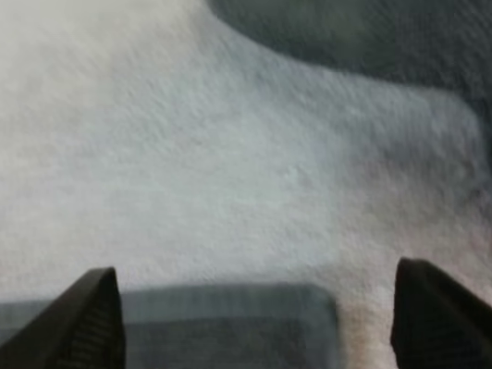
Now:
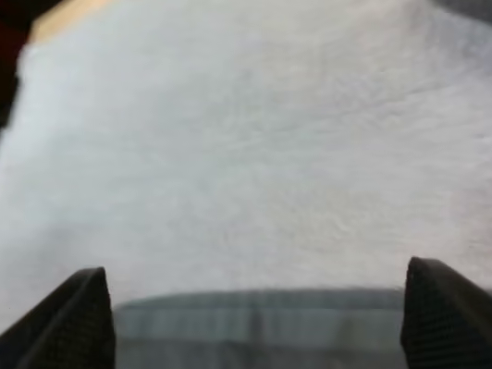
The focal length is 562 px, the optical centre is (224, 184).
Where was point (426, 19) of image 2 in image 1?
[217, 36]
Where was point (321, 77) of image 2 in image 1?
[114, 96]
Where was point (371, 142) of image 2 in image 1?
[175, 175]
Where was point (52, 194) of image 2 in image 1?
out of view
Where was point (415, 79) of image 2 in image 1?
[213, 105]
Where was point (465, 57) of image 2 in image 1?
[260, 82]
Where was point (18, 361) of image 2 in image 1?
on the gripper
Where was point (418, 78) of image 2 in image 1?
[215, 103]
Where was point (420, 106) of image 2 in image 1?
[220, 136]
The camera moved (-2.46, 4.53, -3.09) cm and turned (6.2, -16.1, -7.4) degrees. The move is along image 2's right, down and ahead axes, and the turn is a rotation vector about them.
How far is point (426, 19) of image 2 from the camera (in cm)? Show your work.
Match in image 1: (217, 36)
Lens distortion: small
Without the rotation = (217, 36) rotated by (-6.2, 16.1, 7.4) degrees = (393, 106)
Shift in y = 106 − 19 = 87 px
Pixels from centre = 106 − 184 = -78 px
Depth = (focal length × move down − pixels from centre × move ahead) / shift = (562 × 4.53 − (-78) × (-3.09)) / 87 = (2545.86 − 241.02) / 87 = 2304.84 / 87 = 26.5 cm
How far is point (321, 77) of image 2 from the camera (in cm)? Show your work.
Match in image 1: (114, 96)
Lens distortion: small
Without the rotation = (114, 96) rotated by (-6.2, 16.1, 7.4) degrees = (282, 155)
Shift in y = 155 − 77 = 78 px
Pixels from centre = 155 − 184 = -29 px
Depth = (focal length × move down − pixels from centre × move ahead) / shift = (562 × 4.53 − (-29) × (-3.09)) / 78 = (2545.86 − 89.61) / 78 = 2456.25 / 78 = 31.5 cm
